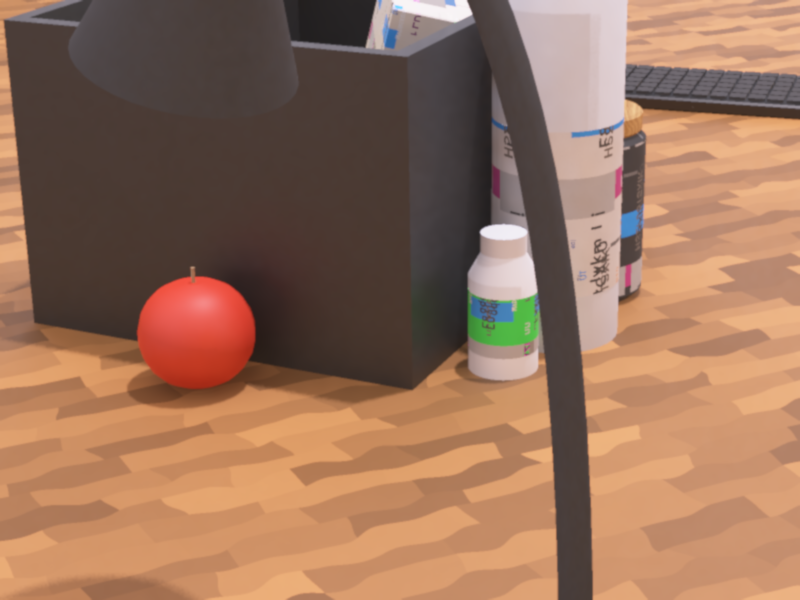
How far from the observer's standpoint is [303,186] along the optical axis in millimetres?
1096

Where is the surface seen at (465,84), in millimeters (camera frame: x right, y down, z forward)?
(43, -141, 1120)

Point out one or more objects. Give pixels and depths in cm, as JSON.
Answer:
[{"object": "keyboard", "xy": [713, 91], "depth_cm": 175.2}]

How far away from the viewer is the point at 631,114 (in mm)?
1208

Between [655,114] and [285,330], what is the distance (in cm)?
71.3

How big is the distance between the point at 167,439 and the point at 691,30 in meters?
1.228

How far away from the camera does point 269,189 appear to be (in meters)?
1.108

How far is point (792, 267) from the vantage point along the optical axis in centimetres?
131.4

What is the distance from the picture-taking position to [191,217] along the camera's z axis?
1.142 meters

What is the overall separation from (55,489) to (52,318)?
0.257 metres

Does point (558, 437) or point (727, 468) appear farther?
point (727, 468)

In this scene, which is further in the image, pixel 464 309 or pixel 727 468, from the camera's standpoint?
pixel 464 309

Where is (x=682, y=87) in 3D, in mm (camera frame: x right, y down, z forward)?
(291, -219, 1766)

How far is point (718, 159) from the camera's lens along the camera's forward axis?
1.584 m

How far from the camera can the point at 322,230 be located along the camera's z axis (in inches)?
43.34

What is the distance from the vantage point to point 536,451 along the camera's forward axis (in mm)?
1026

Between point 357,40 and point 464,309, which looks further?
point 357,40

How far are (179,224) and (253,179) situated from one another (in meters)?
0.070
